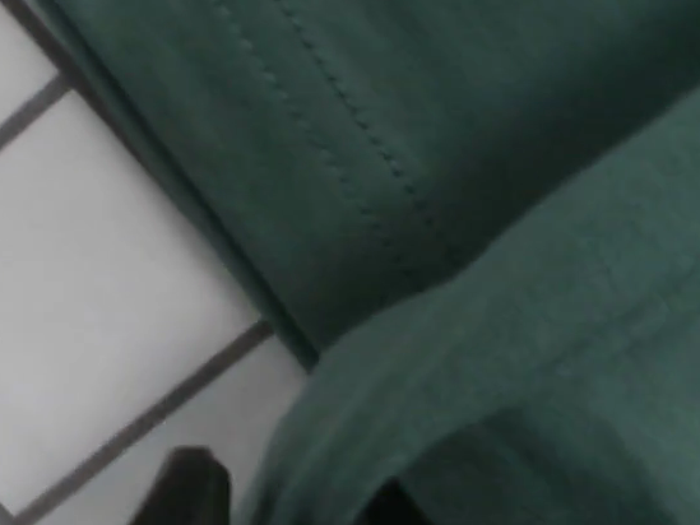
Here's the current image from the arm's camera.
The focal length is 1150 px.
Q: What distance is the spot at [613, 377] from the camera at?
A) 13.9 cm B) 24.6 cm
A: A
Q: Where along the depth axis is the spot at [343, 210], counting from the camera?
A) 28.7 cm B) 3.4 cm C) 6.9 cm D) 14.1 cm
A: D
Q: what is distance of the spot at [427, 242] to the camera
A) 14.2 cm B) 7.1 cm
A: A
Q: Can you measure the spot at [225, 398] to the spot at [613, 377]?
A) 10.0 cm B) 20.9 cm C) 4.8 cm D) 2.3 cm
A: C
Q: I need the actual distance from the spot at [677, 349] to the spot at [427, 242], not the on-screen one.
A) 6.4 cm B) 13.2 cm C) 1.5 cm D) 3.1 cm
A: D
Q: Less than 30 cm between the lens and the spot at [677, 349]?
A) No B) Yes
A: B
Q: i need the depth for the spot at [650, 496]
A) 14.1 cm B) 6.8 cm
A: A
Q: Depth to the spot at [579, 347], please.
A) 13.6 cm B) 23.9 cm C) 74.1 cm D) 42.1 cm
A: A
